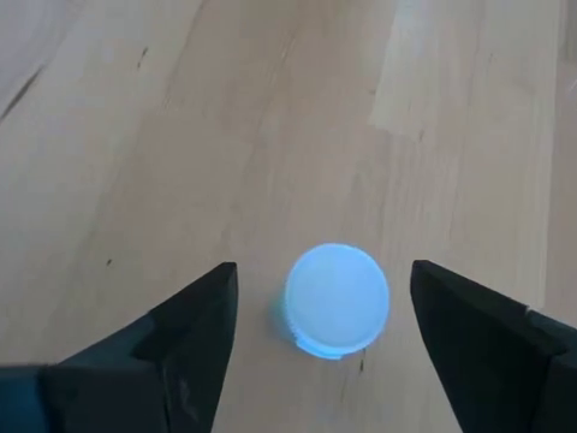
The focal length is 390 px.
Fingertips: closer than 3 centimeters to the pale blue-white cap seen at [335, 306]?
Yes
